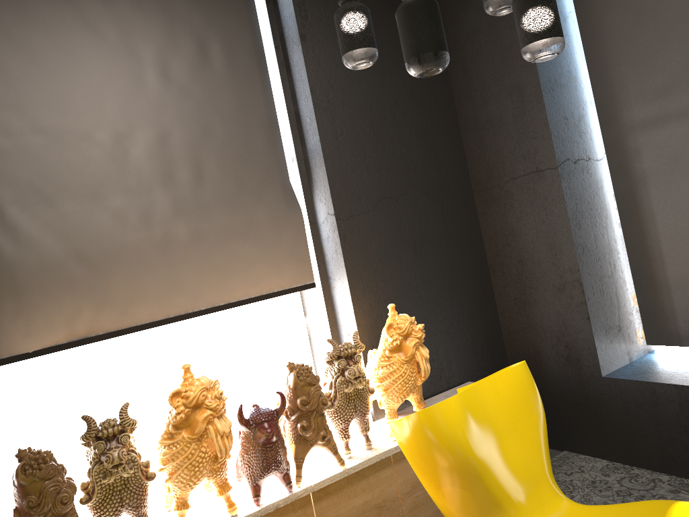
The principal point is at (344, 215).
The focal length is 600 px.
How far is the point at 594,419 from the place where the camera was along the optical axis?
135 inches

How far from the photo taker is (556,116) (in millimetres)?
3446

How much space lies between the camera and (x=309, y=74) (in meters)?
3.38

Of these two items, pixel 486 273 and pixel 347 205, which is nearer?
pixel 347 205

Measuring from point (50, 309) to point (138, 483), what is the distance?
36.1 inches

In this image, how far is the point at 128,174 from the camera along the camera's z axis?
2.98m

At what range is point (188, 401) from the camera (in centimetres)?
229

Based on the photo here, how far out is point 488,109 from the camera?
375 cm

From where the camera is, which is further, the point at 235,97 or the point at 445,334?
the point at 445,334

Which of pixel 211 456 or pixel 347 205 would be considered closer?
pixel 211 456

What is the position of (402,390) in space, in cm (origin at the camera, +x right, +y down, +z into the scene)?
(28, 85, 289)

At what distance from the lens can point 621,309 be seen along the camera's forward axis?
3530 mm

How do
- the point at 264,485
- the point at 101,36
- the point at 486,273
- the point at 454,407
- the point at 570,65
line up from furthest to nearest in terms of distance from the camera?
the point at 486,273 → the point at 570,65 → the point at 101,36 → the point at 264,485 → the point at 454,407

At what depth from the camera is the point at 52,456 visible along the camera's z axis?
209cm

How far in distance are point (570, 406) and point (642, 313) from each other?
708 mm

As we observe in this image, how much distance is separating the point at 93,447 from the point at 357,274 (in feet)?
5.40

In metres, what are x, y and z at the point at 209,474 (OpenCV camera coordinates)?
(-0.53, 1.03, 2.36)

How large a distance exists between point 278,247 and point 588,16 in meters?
2.30

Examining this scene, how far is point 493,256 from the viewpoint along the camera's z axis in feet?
12.8

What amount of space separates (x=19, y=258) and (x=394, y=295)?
6.42ft

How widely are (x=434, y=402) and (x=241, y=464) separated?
50.8 inches

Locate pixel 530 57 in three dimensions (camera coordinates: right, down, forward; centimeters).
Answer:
(832, -705, 2660)

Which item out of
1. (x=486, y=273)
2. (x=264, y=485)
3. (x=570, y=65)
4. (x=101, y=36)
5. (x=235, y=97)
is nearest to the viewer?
(x=264, y=485)
